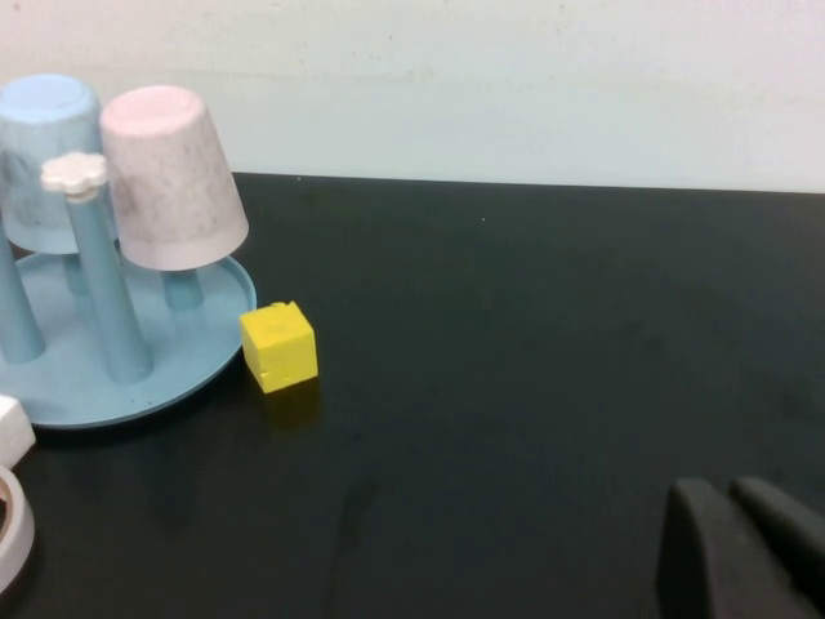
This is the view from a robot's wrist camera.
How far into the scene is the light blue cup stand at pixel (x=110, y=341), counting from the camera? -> 37.7 cm
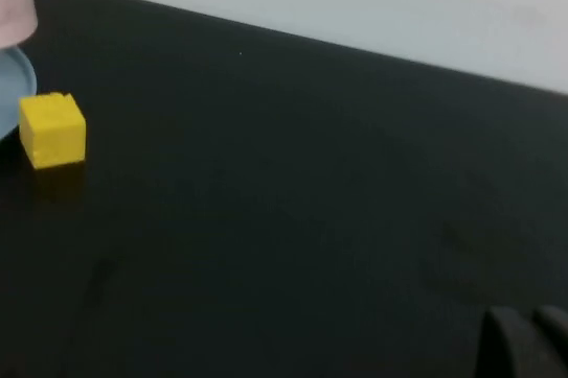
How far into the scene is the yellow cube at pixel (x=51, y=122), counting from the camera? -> 36.2 cm
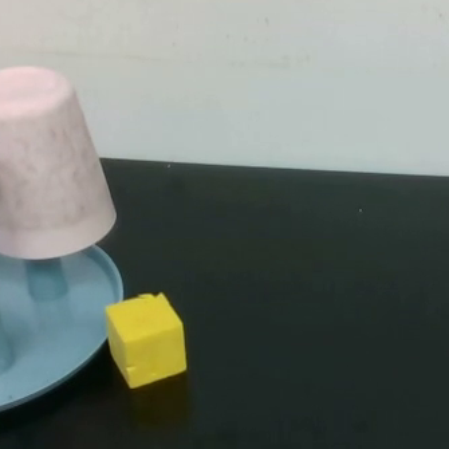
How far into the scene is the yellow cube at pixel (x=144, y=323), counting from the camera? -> 38.7 cm
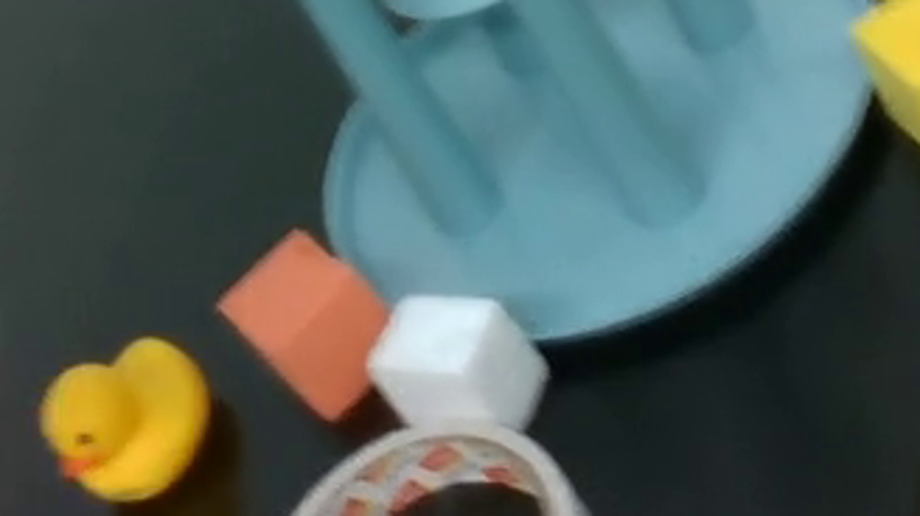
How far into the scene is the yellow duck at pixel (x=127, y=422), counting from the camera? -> 44.6 cm
